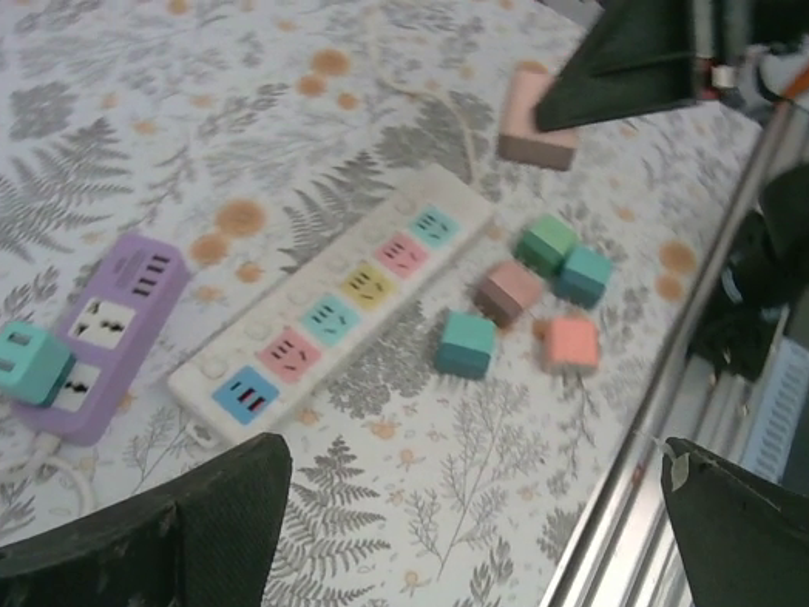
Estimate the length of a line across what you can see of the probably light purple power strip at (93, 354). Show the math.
Actual span ≈ 15.9 cm
Endpoints: (50, 433), (157, 242)
Apparent span = √((157 − 50)² + (433 − 242)²) = 219 px
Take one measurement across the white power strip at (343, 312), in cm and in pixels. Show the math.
Actual span ≈ 8.1 cm
Endpoints: (304, 265), (368, 342)
Apparent span = √((368 − 304)² + (342 − 265)²) = 100 px
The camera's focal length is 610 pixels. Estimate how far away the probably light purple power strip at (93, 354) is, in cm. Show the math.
Depth = focal length × actual span ÷ apparent span = 610 × 15.9 ÷ 219 = 44.3 cm
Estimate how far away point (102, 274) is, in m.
0.442
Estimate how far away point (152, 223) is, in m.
0.502
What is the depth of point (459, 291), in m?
0.531
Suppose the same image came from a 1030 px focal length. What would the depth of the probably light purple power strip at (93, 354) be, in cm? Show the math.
Depth = focal length × actual span ÷ apparent span = 1030 × 15.9 ÷ 219 = 74.8 cm
